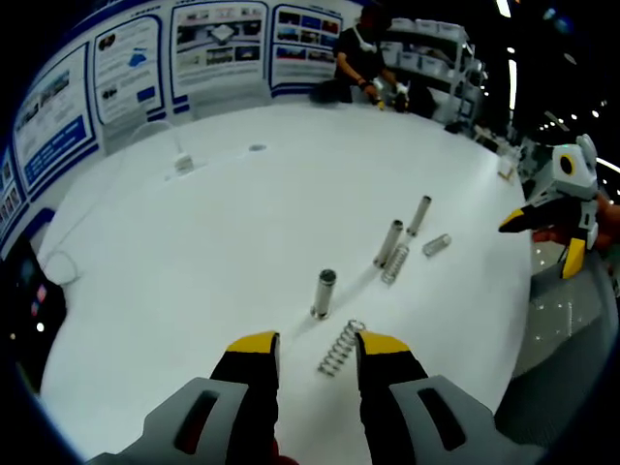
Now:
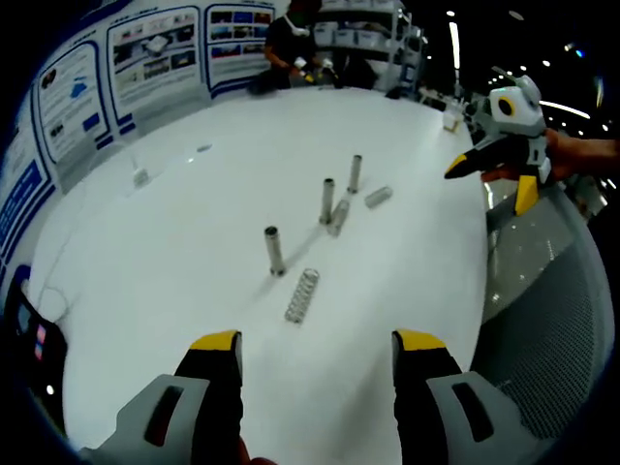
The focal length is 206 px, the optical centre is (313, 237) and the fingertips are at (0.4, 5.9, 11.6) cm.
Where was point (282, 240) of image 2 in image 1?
[335, 287]
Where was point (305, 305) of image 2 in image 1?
[343, 359]
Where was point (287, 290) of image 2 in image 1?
[326, 337]
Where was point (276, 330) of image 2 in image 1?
[307, 380]
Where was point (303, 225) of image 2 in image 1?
[358, 265]
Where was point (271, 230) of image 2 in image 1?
[327, 274]
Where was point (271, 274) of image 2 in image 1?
[311, 314]
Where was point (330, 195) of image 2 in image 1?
[395, 239]
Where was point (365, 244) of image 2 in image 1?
[417, 298]
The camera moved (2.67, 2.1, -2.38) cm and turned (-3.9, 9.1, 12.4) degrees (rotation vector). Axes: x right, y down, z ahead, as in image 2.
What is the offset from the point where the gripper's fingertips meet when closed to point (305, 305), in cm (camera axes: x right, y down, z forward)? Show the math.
In image 1: (343, 359)
Lens distortion: too large to triangulate
Estimated depth ≈ 17.8 cm
Right of the camera ≈ -0.7 cm
Down from the camera ≈ 6.1 cm
From the fingertips = (right, down, depth) - fingertips = (-0.7, 6.1, 17.8) - (0.4, 5.9, 11.6) = (-1.1, 0.2, 6.2) cm
Between the fingers? no
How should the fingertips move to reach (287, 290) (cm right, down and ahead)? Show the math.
In image 1: (326, 337)
Lens distortion: too large to triangulate
Estimated depth ≈ 18.8 cm
Right of the camera = (x - centre x) * depth / focal length = (287 - 313) * 18.8 / 206 = -2.4 cm
Down from the camera = (y - centre y) * depth / focal length = (290 - 237) * 18.8 / 206 = 4.8 cm
From the fingertips = (right, down, depth) - fingertips = (-2.4, 4.8, 18.8) - (0.4, 5.9, 11.6) = (-2.8, -1.1, 7.2) cm
Between the fingers? no
